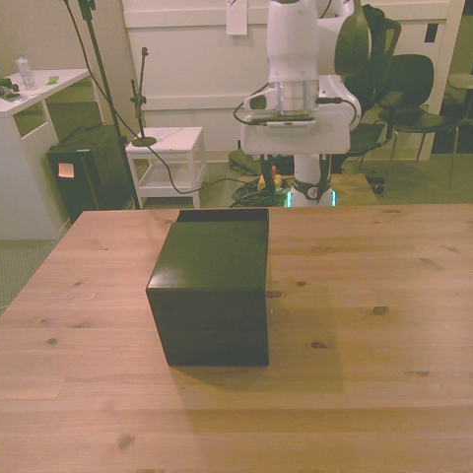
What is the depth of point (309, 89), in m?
0.636
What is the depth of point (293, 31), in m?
0.596
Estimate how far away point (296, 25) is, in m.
0.594
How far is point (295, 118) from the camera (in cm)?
66.1
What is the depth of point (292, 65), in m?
0.619
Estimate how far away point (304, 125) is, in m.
0.678
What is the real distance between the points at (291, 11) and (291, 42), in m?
0.044
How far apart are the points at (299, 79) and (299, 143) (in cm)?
11.0
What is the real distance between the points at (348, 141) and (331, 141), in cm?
2.9
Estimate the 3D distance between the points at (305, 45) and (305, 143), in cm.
15.7
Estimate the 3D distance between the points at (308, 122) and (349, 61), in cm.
12.7
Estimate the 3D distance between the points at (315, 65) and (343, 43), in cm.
7.2
